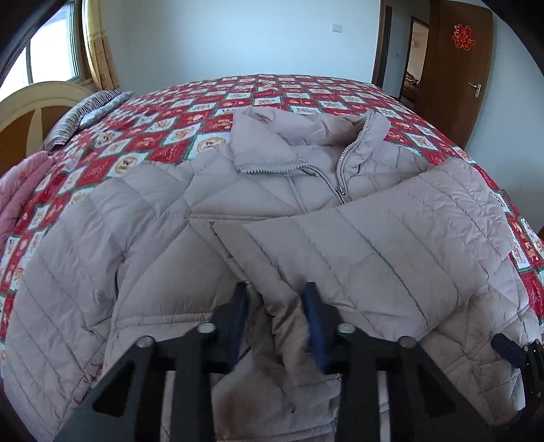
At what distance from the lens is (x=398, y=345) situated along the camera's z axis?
6.2 cm

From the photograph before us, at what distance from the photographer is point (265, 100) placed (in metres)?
0.523

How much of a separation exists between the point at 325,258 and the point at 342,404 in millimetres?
101

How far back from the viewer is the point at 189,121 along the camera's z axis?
0.441 meters

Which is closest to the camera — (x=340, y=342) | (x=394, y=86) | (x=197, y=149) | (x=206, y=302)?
(x=340, y=342)

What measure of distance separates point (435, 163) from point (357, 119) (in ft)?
0.730

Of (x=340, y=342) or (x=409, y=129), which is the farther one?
(x=409, y=129)

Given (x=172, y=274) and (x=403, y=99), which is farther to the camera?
(x=403, y=99)

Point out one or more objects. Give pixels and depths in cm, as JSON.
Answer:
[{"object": "bed", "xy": [306, 92], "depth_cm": 61.3}]

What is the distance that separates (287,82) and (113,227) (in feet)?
2.997

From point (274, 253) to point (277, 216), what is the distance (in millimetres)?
54

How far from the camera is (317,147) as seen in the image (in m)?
0.289

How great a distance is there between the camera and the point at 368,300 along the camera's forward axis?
4.56 inches

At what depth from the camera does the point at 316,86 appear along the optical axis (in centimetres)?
71.2

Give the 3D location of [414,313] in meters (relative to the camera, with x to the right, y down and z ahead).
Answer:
(0.095, 0.053, 0.110)

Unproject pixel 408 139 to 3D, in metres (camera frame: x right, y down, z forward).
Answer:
(0.323, -0.227, 0.390)

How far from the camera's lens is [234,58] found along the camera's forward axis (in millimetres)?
1405

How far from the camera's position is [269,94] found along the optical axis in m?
0.568
